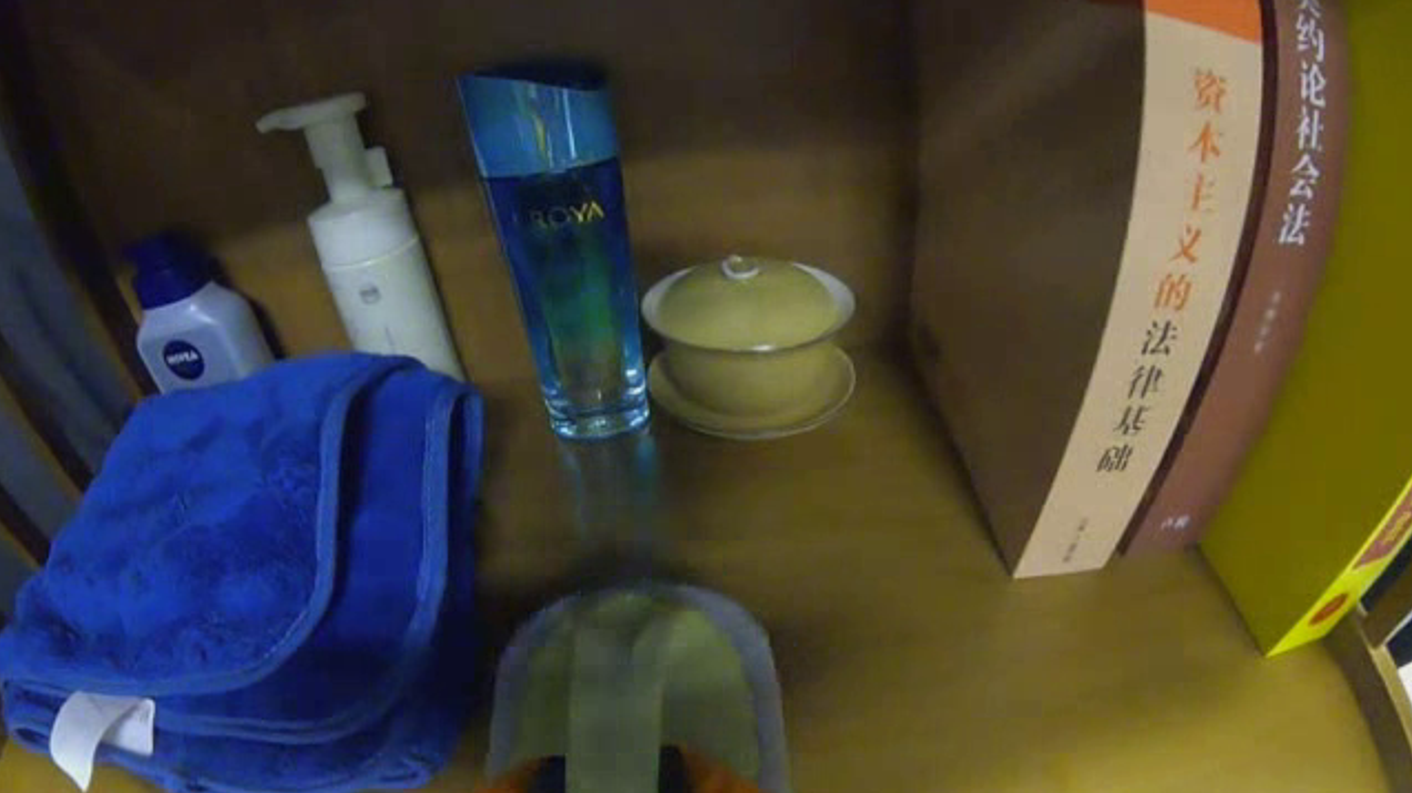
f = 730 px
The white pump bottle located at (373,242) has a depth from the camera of 281 mm.
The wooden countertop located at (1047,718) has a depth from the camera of 185 mm.
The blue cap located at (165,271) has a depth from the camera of 286 mm.
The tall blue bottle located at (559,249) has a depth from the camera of 252 mm.
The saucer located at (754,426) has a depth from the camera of 286 mm.
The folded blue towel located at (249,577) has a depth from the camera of 188 mm.
